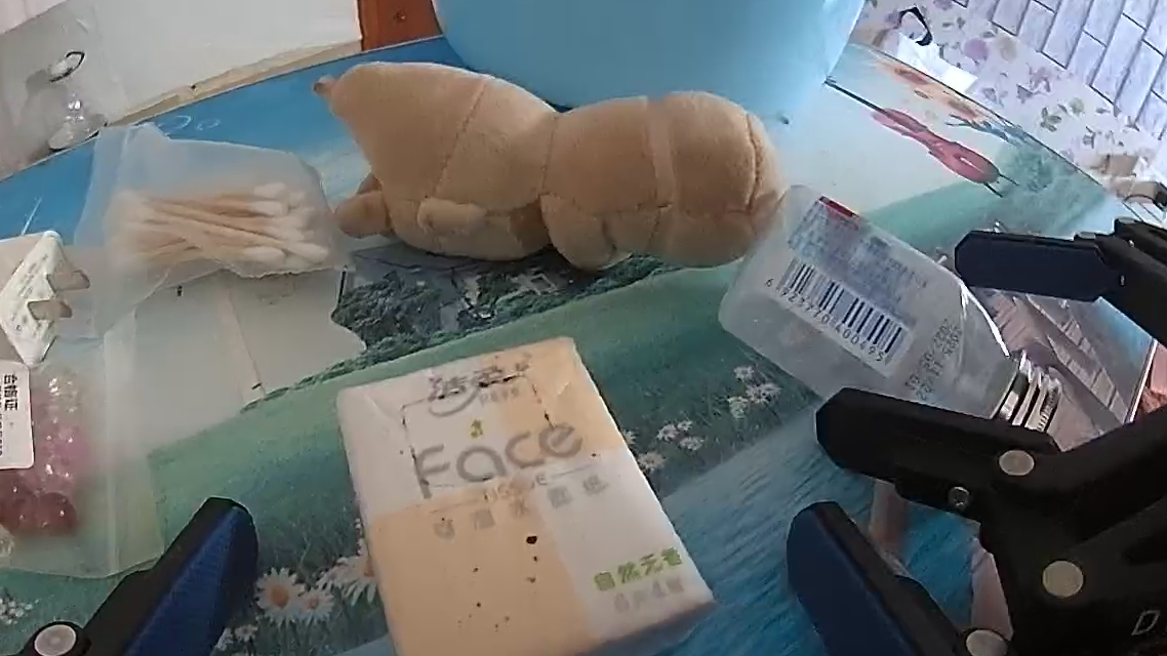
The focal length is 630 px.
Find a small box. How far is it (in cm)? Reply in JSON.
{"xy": [529, 563], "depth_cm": 8.9}
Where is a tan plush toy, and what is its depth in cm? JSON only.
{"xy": [478, 169], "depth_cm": 14.4}
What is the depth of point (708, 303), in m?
0.163
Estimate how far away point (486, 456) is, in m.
0.103
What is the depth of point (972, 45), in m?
1.129
